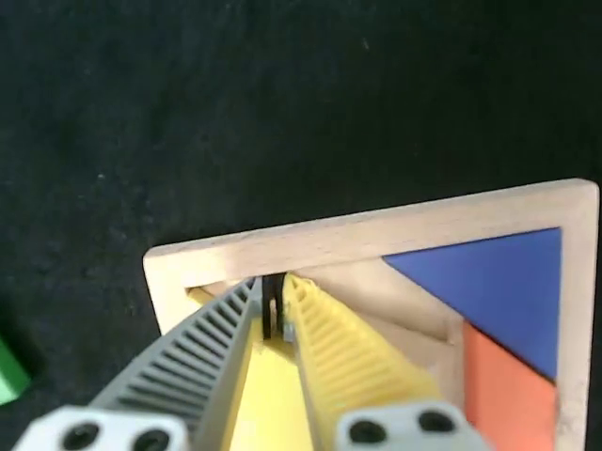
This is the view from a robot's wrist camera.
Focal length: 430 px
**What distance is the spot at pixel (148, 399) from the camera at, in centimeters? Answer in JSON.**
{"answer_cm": 8.0}

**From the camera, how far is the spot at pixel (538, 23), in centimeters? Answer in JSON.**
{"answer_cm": 10.3}

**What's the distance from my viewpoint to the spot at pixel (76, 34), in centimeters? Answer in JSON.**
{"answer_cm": 10.0}

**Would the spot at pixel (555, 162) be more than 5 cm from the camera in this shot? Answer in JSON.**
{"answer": true}

